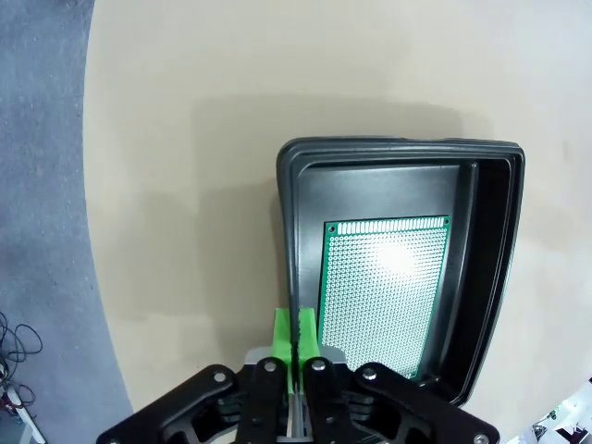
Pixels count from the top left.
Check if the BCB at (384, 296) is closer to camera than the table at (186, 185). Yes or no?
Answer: No.
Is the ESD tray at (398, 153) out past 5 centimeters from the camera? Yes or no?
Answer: Yes.
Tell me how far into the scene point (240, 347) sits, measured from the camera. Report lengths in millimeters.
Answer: 171 millimeters.
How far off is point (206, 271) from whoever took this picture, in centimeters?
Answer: 15.5 centimeters.
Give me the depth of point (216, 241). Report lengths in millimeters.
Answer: 152 millimeters.
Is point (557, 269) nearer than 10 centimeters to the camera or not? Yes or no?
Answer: No.
